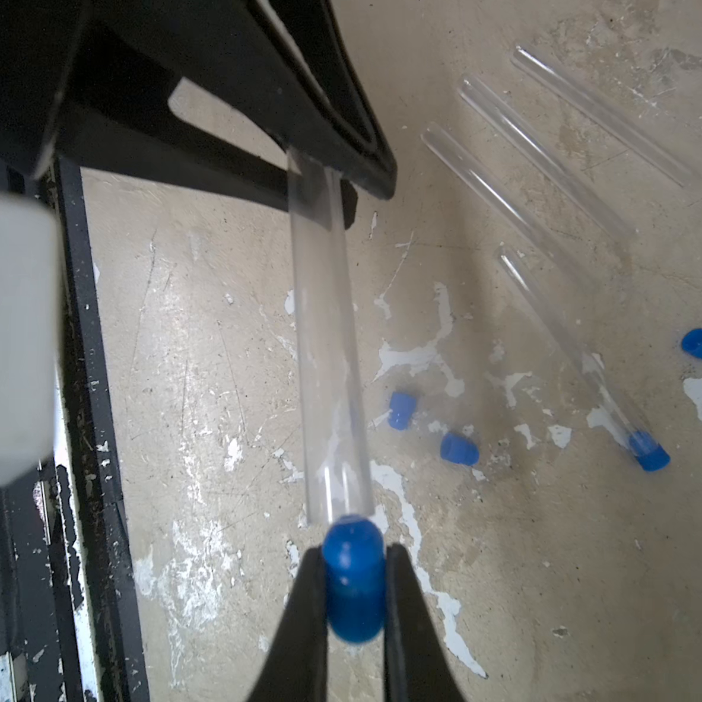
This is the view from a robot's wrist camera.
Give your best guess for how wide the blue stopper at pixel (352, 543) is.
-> 1.2 centimeters.
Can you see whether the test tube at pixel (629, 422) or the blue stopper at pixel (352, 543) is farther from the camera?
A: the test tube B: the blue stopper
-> A
